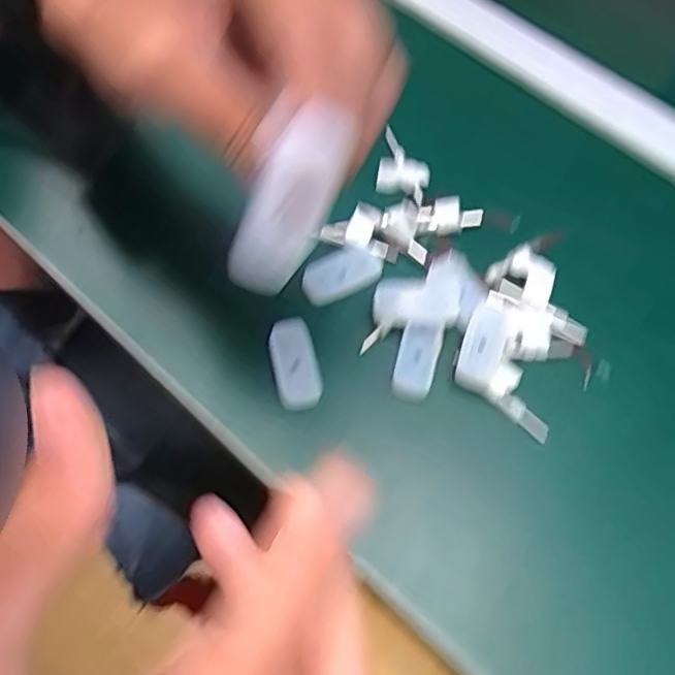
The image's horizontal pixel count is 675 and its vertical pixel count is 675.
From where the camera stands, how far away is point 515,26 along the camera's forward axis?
0.498 meters

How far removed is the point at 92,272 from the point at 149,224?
49mm

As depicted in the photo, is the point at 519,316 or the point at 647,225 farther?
the point at 647,225

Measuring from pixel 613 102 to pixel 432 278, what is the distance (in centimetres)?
24.8

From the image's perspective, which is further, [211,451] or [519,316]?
[211,451]

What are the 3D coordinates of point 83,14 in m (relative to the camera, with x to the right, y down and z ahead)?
(-0.096, -0.122, 0.245)

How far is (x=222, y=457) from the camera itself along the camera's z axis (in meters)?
0.503

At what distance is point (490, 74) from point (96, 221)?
0.301 meters

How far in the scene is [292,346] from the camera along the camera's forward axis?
332mm

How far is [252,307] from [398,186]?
0.122 m

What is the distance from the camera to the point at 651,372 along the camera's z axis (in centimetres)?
59.0

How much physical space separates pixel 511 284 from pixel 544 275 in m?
0.022

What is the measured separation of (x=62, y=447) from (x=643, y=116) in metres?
0.476

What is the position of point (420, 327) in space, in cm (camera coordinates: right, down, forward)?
(4.4, -0.5, 34.0)

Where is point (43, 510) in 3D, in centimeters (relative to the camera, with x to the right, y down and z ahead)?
(-6.3, 3.7, 13.9)

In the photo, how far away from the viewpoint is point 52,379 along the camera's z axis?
138 millimetres

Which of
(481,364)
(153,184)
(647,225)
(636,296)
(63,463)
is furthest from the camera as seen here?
(636,296)

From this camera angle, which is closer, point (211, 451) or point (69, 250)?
point (69, 250)

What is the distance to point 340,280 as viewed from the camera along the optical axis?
35.7 cm

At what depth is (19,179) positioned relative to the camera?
402 mm

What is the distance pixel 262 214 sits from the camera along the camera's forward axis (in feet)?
0.633

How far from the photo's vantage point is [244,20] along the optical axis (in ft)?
0.665

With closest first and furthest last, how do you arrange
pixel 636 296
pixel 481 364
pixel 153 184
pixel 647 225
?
pixel 481 364
pixel 153 184
pixel 647 225
pixel 636 296
